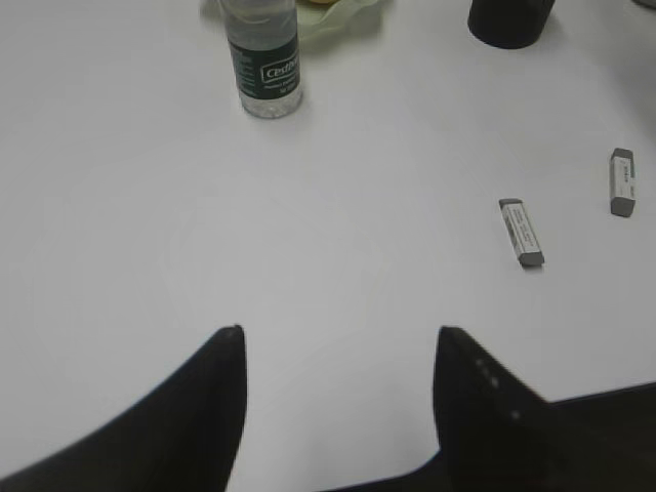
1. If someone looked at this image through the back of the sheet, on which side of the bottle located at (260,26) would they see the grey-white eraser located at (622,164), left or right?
left
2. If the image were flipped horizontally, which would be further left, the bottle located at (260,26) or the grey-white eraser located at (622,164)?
the grey-white eraser
